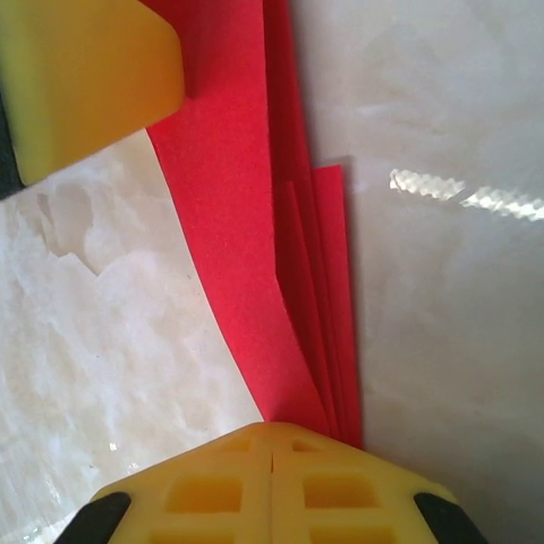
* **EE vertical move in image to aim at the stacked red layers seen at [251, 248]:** up
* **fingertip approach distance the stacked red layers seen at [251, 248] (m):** 0.013
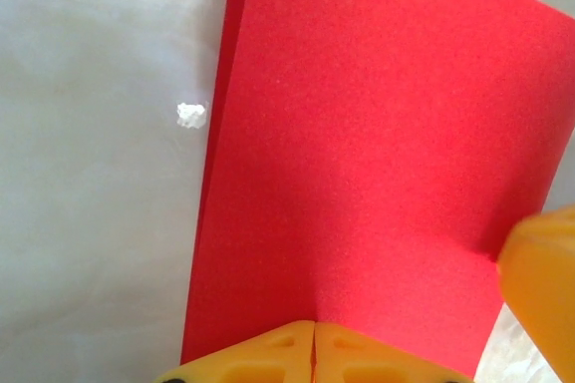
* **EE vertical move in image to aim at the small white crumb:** up
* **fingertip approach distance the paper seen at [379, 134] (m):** 0.014
